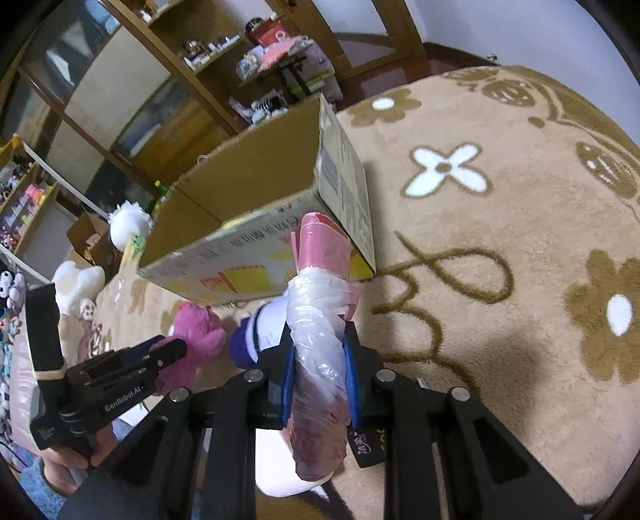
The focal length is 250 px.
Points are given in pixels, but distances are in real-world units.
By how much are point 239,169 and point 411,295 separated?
236 mm

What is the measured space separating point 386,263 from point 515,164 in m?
0.167

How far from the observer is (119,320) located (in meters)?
0.468

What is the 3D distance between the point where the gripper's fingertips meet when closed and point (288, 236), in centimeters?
6.6

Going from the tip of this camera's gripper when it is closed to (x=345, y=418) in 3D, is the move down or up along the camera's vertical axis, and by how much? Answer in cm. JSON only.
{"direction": "down", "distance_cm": 2.8}

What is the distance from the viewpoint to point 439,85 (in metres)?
0.279

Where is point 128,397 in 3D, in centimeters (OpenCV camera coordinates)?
(-12.7, 8.7, 11.0)

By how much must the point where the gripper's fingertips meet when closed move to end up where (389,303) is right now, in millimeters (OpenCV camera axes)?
(55, -7, 62)

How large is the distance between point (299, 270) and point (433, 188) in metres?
0.167

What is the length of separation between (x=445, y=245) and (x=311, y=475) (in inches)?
7.20

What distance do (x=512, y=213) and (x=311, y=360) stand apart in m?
0.196

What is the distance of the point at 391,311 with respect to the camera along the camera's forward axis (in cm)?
18.7

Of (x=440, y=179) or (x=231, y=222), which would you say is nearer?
(x=440, y=179)

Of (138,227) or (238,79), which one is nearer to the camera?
(138,227)

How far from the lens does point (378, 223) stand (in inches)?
9.04

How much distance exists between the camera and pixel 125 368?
0.135 m

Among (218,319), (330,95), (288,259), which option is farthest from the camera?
(330,95)

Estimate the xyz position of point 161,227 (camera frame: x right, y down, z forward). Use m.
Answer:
(-0.203, -0.049, 0.268)

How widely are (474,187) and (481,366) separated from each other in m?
0.153

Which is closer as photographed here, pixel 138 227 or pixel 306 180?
pixel 306 180

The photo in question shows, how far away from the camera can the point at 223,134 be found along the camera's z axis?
119.5 centimetres

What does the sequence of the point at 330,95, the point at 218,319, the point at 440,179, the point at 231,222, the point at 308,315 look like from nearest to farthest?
the point at 308,315 → the point at 440,179 → the point at 218,319 → the point at 231,222 → the point at 330,95

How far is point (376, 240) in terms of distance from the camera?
222 millimetres

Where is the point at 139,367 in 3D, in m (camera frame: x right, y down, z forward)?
(-0.138, 0.078, 0.141)

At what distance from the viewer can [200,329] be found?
0.724 feet

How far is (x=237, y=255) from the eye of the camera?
178 mm

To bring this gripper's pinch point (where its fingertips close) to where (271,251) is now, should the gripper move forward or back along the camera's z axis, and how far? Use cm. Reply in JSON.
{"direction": "forward", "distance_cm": 4.5}
